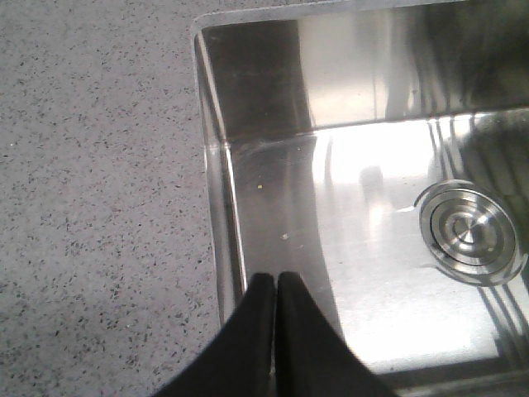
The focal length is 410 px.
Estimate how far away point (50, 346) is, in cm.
24.2
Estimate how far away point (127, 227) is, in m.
0.28
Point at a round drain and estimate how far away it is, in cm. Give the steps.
Location: (469, 231)
Edges: (450, 181), (488, 284)
Size in the image = √((488 - 450)² + (284 - 181)²) = 110 px
Actual size ≈ 12.6 cm
Distance from the camera = focal length · actual size / size in the image = 410 · 12.6 / 110 = 47.0 cm
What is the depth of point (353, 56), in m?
0.43
